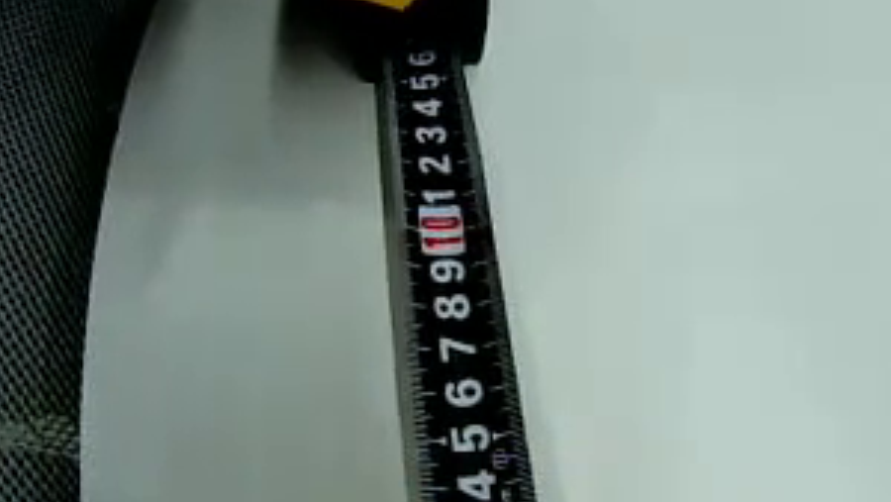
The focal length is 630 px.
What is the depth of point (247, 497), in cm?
13.7
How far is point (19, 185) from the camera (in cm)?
16.6
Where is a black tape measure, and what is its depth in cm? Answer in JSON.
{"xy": [470, 458], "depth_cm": 12.0}
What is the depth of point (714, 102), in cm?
16.9
